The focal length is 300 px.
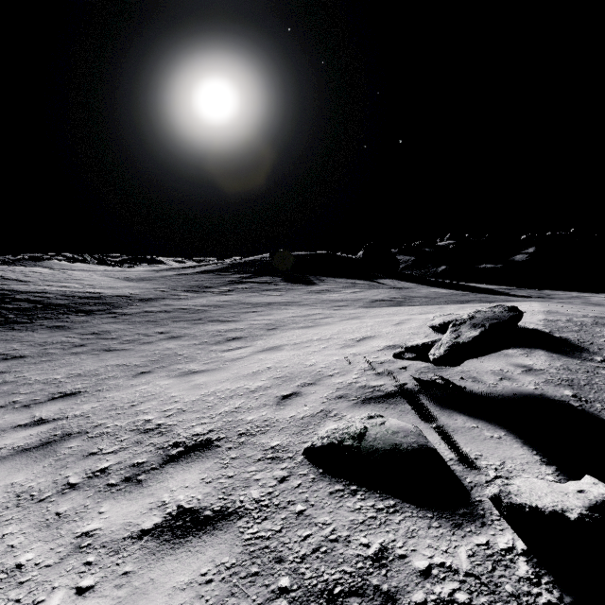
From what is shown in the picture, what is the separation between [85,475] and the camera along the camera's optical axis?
2.99 m

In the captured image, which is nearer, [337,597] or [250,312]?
[337,597]

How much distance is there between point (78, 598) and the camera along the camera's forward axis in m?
1.71

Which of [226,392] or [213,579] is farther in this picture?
[226,392]

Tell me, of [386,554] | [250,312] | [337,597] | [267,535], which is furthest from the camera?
[250,312]

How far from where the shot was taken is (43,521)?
2.41 metres

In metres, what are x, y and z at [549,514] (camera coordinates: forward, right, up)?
(1.52, 1.24, -1.07)

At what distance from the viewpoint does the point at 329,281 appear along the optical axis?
23.8m

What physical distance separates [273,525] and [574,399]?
3.00 metres

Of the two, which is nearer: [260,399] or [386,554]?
[386,554]

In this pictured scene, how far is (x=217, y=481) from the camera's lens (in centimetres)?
256

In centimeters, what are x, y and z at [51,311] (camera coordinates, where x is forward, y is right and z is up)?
(1356, -1125, -40)

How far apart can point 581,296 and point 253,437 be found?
24.4 m

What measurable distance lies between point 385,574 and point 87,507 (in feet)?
7.90

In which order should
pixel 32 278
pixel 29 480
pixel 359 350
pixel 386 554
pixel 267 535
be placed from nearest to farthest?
pixel 386 554
pixel 267 535
pixel 29 480
pixel 359 350
pixel 32 278

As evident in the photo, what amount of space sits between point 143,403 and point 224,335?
4.68 meters

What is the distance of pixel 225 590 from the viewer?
5.34 feet

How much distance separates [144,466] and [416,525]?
254 cm

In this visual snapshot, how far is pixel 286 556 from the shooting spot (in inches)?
69.7

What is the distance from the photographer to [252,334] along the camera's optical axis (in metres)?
9.29

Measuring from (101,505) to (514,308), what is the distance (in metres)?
4.68

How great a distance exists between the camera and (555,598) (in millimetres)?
1355

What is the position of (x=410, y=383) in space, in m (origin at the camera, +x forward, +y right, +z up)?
(3.79, 1.36, -1.01)
